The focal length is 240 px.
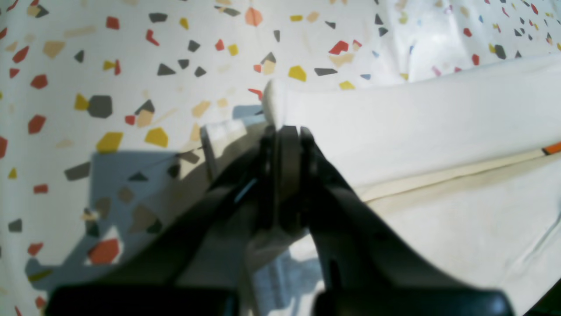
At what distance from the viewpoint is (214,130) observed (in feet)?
0.454

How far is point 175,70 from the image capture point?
5.53 inches

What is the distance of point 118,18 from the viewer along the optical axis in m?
0.139

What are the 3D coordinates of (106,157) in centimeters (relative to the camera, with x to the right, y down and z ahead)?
(-9.5, -0.2, 12.5)

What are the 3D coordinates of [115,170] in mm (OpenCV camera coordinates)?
(-90, 5, 125)

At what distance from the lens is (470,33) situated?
19.2cm

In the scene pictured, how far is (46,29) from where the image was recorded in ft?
0.427

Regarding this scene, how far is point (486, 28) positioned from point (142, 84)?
0.874 feet

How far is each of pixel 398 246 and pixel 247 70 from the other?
130mm

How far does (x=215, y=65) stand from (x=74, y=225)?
114 millimetres

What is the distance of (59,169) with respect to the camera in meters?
0.120

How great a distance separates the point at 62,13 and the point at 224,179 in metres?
0.147

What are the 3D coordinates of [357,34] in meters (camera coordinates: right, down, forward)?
(0.052, -0.091, 0.171)

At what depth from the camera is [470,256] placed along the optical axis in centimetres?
16.3

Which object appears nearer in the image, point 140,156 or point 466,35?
point 140,156

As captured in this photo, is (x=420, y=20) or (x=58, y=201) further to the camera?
(x=420, y=20)

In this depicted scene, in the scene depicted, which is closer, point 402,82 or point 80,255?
point 80,255

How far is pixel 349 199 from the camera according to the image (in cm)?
7.7

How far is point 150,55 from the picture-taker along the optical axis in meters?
0.139

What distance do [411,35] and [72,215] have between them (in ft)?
0.804
